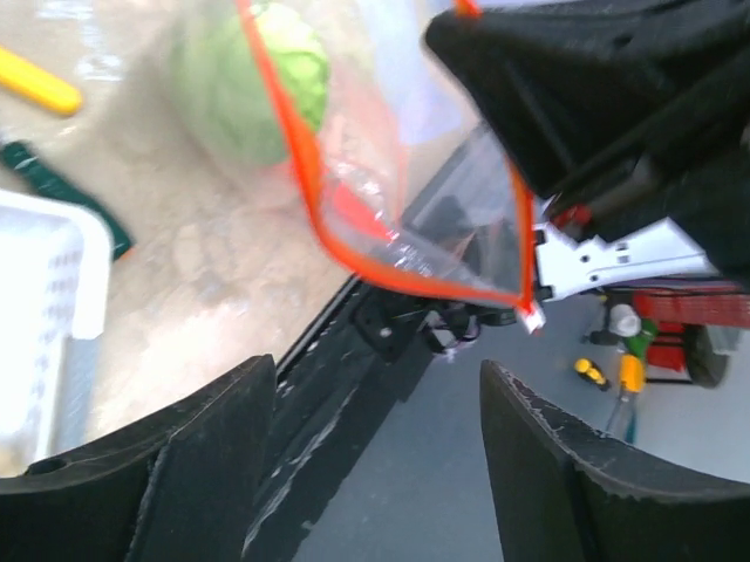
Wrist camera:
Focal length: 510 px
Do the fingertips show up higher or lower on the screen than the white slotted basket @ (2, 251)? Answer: Lower
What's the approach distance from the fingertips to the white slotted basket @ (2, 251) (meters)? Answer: 0.132 m
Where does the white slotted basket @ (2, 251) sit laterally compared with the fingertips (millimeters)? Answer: Left by 231 mm
